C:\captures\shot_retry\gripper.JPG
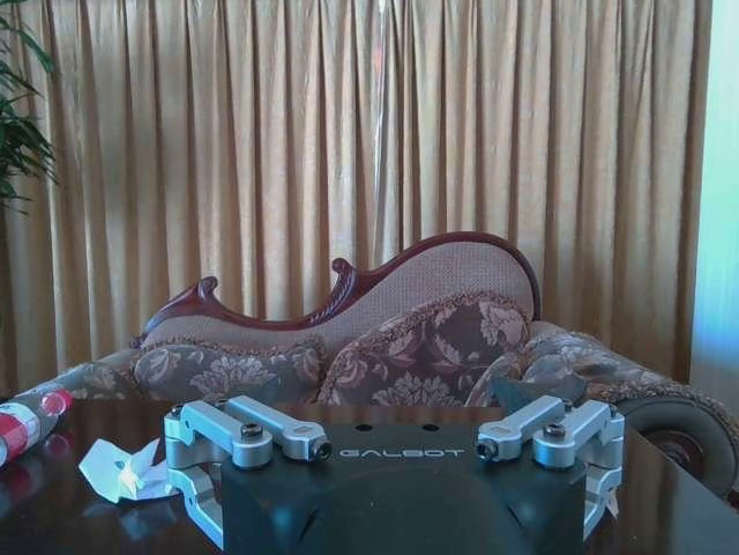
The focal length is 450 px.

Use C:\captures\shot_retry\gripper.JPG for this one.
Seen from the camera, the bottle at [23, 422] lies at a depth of 53 cm.
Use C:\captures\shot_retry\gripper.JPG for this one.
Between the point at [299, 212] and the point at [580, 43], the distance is 168 cm.
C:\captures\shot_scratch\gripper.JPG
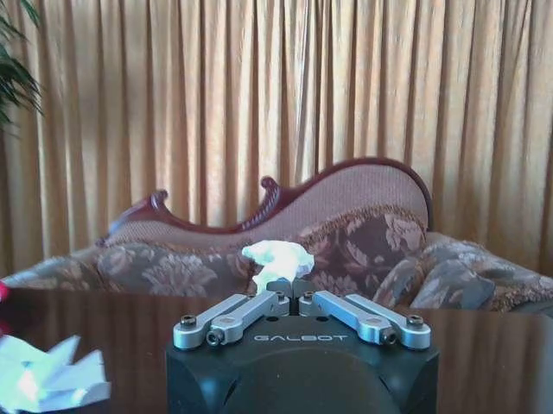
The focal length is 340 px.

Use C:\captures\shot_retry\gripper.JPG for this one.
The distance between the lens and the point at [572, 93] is 232 cm.
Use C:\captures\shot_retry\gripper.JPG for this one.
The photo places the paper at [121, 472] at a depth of 44 cm.
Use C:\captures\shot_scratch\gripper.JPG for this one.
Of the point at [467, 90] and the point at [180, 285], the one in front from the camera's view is the point at [180, 285].
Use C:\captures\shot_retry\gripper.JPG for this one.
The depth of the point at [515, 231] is 241 cm.
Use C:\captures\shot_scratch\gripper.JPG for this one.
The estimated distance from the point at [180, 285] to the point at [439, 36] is 211 cm.
